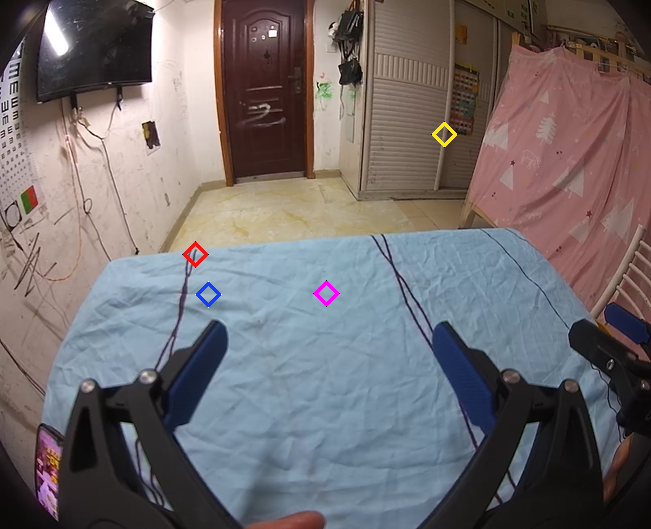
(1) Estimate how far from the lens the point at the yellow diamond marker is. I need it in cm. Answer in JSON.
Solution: {"estimate_cm": 180.0}
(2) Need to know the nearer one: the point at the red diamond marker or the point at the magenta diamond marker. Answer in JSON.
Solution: {"estimate": "point at the magenta diamond marker"}
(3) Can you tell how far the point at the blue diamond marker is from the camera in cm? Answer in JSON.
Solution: {"estimate_cm": 20.3}
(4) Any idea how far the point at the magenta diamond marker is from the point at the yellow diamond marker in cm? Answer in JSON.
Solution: {"estimate_cm": 215.8}
